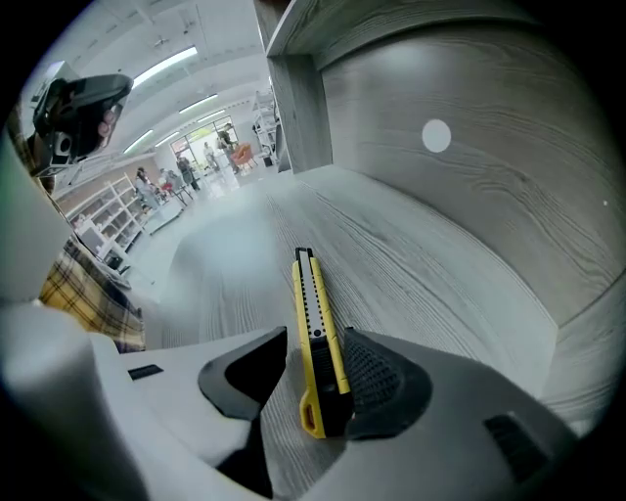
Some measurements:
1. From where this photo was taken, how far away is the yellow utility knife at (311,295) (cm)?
12.4 centimetres
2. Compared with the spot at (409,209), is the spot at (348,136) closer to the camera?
No
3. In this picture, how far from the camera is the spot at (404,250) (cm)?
15.9 centimetres
